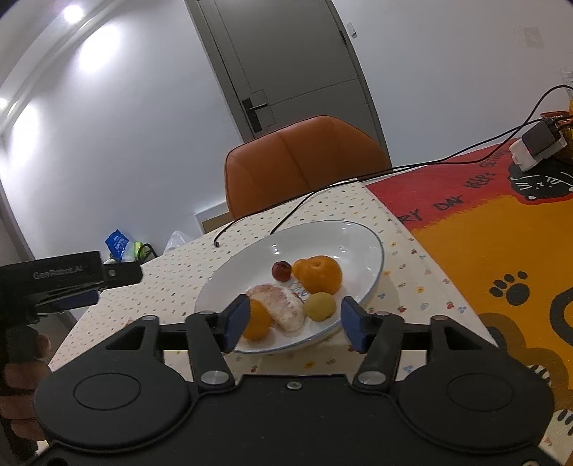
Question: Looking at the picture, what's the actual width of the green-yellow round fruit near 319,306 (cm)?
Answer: The span of the green-yellow round fruit near 319,306 from edge to edge is 2.8 cm.

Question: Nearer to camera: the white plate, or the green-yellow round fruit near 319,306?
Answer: In this photo, of the white plate and the green-yellow round fruit near 319,306, the one closer to the camera is the green-yellow round fruit.

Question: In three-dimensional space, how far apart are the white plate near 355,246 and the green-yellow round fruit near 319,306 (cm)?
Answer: The real-world distance between the white plate near 355,246 and the green-yellow round fruit near 319,306 is approximately 9.0 cm.

